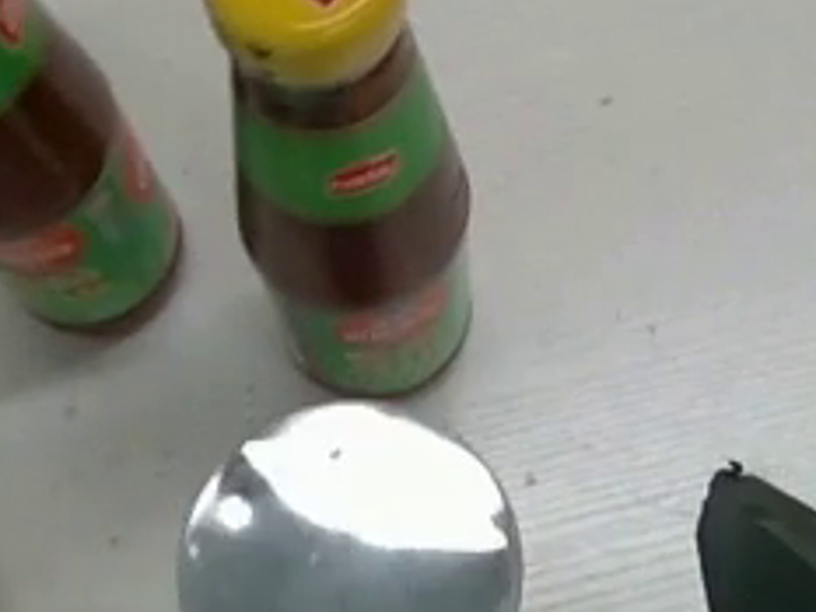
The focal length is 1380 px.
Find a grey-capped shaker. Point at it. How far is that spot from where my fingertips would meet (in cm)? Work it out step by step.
Where the fingertips would meet: at (310, 519), depth ≈ 14.9 cm
Grey-capped shaker: at (355, 540), depth ≈ 22.7 cm
Forward = object depth − fingertip depth = 22.7 − 14.9 = 7.8 cm
Right of the fingertips ≈ 0.5 cm
Down from the fingertips ≈ 1.4 cm
Distance = √(forward² + right² + down²) = √(7.8² + 0.5² + 1.4²) = 7.9 cm
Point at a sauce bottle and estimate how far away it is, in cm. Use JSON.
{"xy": [5, 120], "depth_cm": 28.8}
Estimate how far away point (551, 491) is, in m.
0.378
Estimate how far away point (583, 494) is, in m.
0.377
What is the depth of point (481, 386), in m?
0.389
